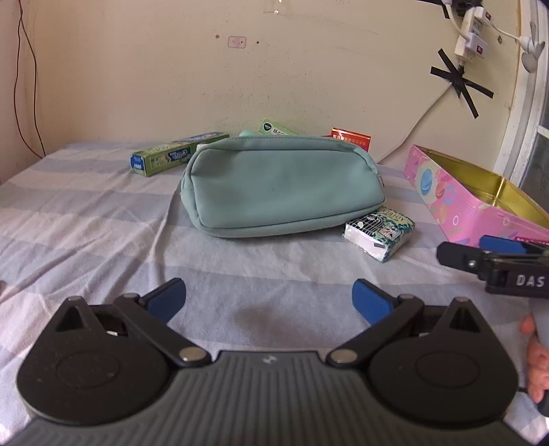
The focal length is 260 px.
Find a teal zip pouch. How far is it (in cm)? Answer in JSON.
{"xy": [284, 189], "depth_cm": 25.3}
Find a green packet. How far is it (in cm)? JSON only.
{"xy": [276, 127], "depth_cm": 41.4}
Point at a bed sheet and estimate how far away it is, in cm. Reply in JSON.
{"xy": [85, 213], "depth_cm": 24.7}
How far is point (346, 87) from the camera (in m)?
0.443
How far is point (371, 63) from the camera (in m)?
0.411
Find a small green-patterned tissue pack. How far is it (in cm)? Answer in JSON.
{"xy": [381, 231], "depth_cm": 23.9}
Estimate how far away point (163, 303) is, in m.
0.109
